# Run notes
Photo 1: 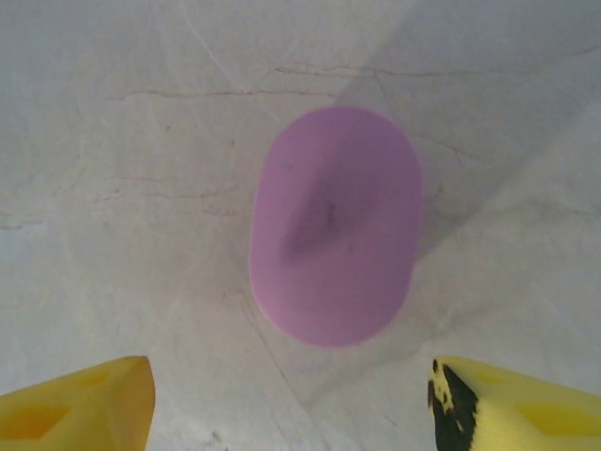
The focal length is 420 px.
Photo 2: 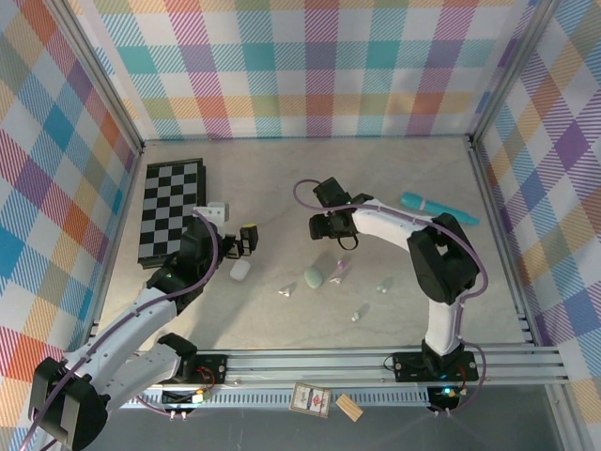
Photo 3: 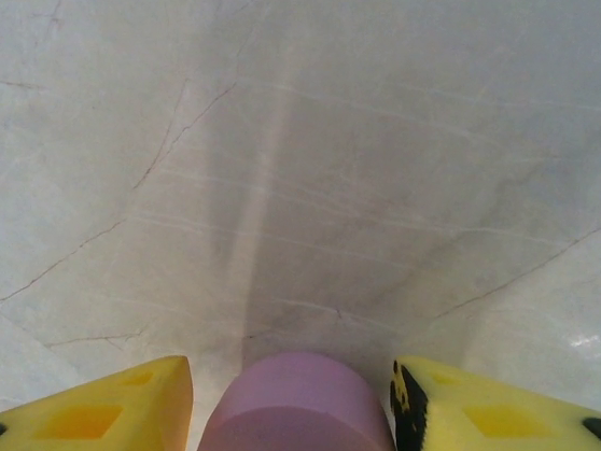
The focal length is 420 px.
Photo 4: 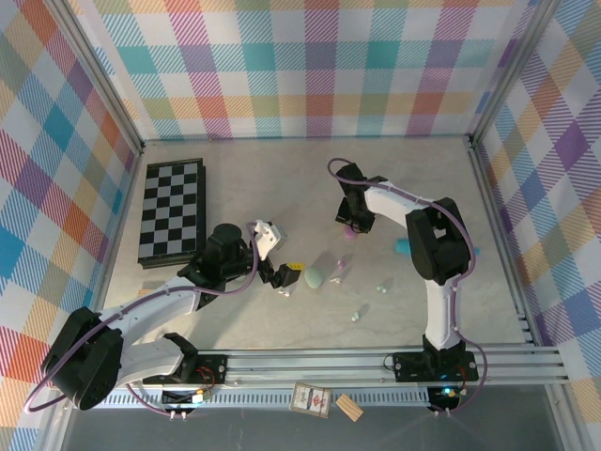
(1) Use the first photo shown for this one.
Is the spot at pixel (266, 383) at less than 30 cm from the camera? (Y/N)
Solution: Y
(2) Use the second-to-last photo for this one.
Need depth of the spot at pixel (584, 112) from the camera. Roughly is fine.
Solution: Roughly 8 cm.
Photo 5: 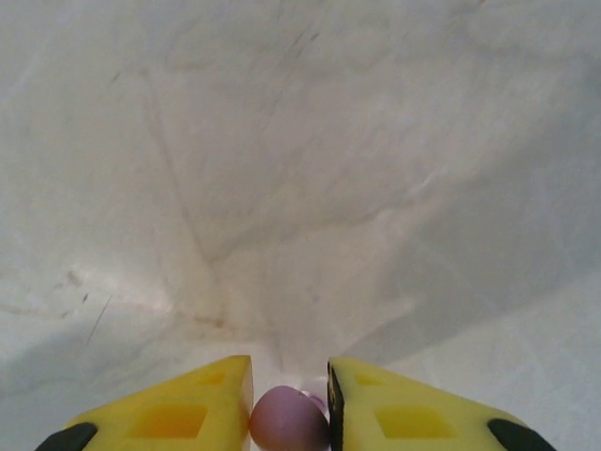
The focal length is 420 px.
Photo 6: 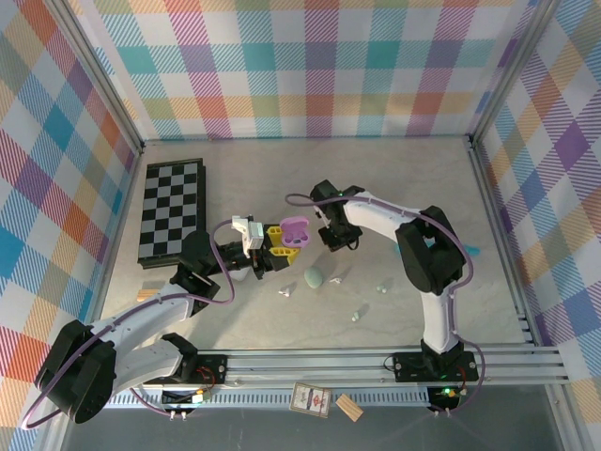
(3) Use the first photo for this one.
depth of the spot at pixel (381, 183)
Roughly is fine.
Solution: It's roughly 10 cm from the lens.
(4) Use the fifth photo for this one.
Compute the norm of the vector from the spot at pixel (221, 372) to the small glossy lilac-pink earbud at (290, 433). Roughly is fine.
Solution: They're about 2 cm apart.
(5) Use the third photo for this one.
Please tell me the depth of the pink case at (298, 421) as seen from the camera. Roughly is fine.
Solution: Roughly 8 cm.
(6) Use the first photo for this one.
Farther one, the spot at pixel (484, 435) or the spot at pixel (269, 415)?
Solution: I think the spot at pixel (269, 415).
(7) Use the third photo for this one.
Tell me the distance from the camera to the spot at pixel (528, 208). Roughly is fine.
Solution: I'd say 9 cm.
